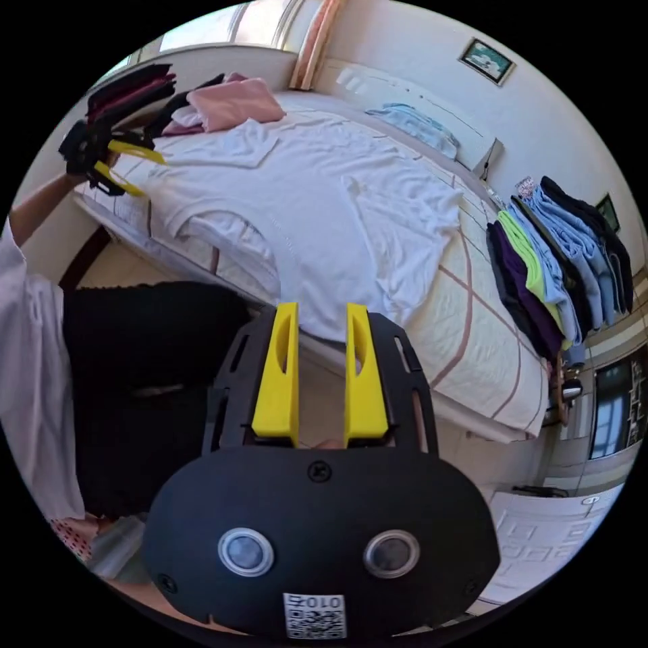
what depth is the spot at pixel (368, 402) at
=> 68 millimeters
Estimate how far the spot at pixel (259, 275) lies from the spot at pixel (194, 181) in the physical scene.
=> 196 millimeters
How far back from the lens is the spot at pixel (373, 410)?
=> 65 millimeters
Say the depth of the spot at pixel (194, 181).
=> 192 millimeters
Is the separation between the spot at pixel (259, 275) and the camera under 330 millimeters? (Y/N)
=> Y
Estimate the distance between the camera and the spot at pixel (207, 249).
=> 217 millimeters
